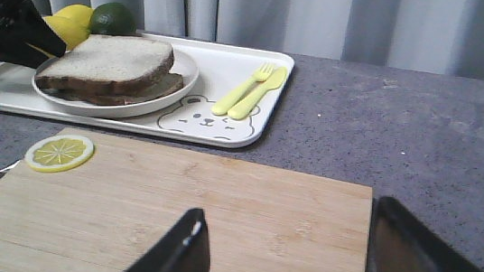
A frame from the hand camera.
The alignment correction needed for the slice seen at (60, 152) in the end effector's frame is 222 mm to the left and 114 mm down.
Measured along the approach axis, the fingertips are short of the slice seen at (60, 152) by 291 mm.
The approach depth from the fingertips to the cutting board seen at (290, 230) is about 210 mm.
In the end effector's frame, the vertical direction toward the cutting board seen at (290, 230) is down.
